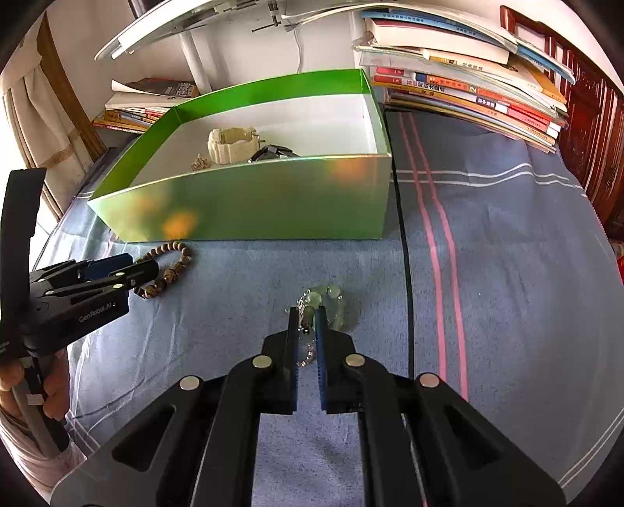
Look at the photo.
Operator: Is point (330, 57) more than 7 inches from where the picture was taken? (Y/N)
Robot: Y
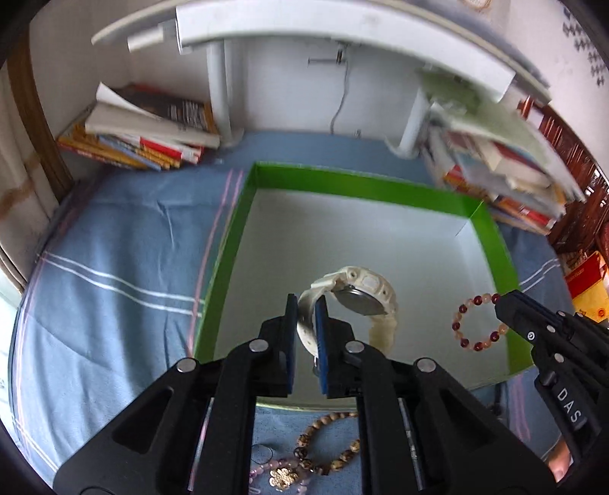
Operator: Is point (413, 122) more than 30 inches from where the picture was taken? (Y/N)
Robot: N
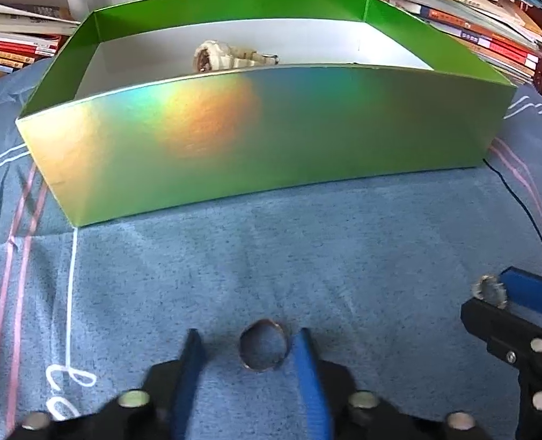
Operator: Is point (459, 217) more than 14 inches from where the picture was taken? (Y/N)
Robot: N
